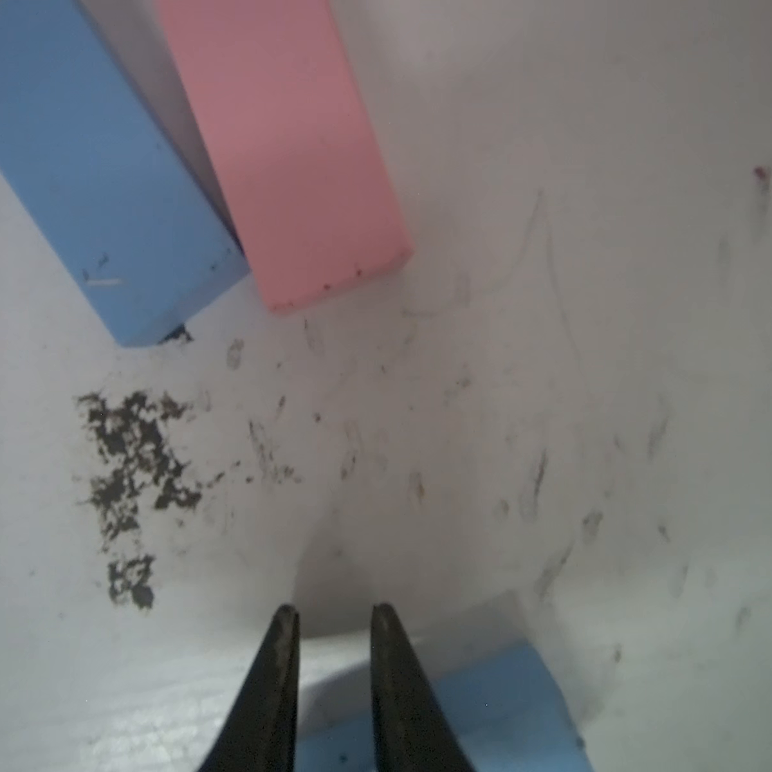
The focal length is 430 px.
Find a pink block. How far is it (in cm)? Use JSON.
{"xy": [258, 55], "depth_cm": 7.7}
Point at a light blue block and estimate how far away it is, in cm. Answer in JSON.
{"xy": [477, 698], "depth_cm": 9.6}
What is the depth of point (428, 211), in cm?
9.3
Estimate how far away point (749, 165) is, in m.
0.091
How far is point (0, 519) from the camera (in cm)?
10.0
